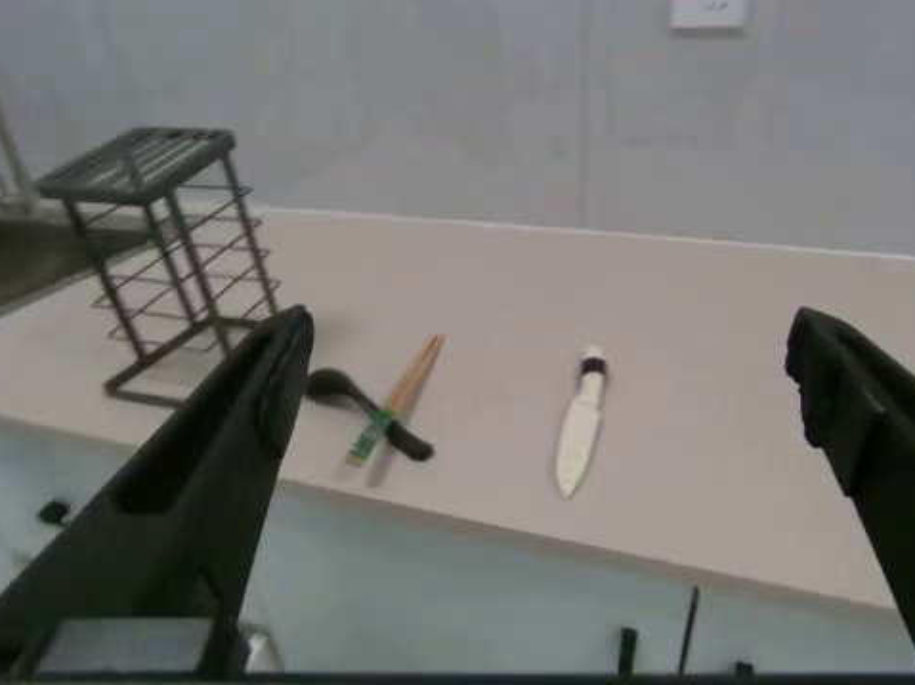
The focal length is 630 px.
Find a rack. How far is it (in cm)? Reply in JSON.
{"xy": [113, 178], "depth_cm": 49.2}
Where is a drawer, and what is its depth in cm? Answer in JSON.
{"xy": [402, 598], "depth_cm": 53.2}
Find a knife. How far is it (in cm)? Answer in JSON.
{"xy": [583, 416], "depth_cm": 52.3}
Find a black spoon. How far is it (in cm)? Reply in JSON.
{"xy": [329, 386], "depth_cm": 55.8}
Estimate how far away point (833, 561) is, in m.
0.402
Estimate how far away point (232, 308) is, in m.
0.726
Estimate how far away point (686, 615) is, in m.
0.447
